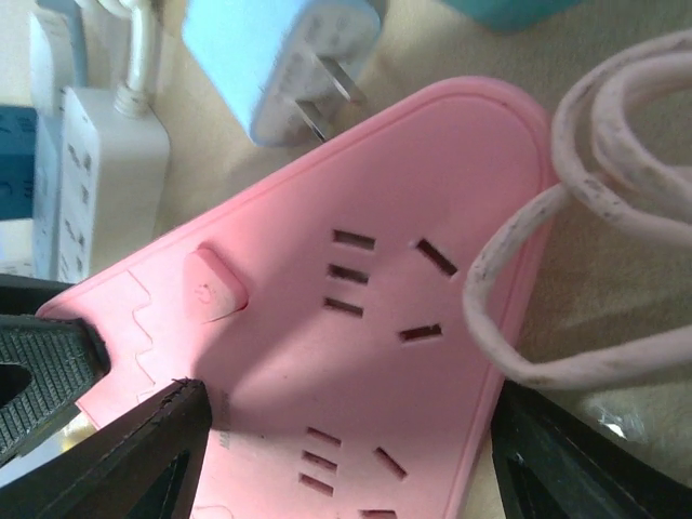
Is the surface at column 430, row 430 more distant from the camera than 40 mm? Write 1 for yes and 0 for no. 1
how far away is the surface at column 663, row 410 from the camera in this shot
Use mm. 76 mm
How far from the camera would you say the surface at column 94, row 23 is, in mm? 239 mm
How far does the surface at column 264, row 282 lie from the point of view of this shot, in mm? 80 mm
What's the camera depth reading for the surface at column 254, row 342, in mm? 85 mm
